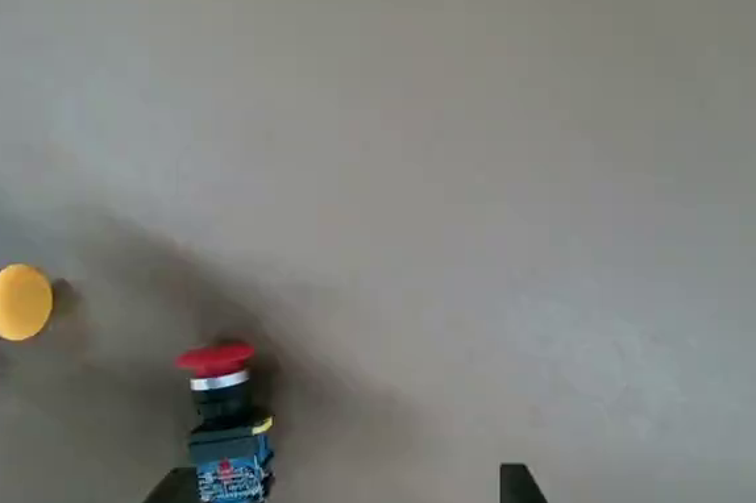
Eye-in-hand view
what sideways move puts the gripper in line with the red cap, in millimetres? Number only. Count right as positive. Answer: -69
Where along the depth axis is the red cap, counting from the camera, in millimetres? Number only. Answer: 249
